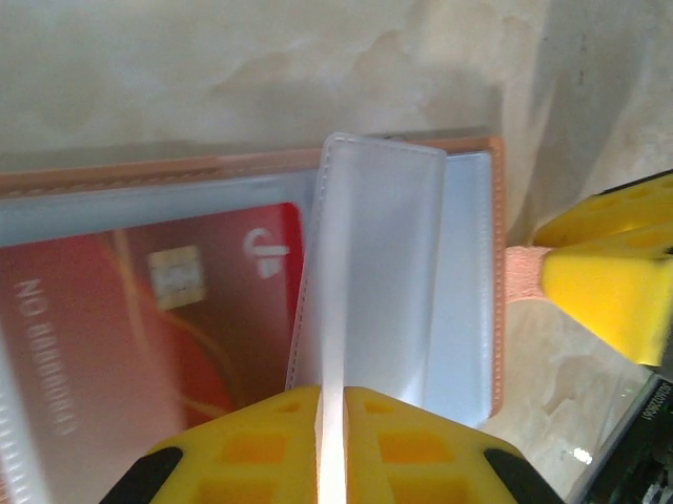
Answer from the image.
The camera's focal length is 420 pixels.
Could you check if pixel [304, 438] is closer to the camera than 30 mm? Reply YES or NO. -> NO
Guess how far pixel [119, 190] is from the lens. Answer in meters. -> 0.072 m
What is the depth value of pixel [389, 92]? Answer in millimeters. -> 114 mm
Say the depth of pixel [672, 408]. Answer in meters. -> 0.296 m
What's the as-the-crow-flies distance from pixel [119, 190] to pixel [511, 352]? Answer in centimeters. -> 15.9 cm
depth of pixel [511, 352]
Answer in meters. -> 0.172 m
